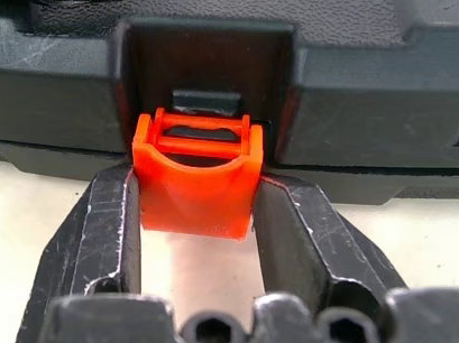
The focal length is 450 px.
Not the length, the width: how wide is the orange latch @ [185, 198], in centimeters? 2.5
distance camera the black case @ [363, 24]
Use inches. 3.5
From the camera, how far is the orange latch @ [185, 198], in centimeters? 9.4
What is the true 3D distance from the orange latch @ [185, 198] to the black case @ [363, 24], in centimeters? 5.0
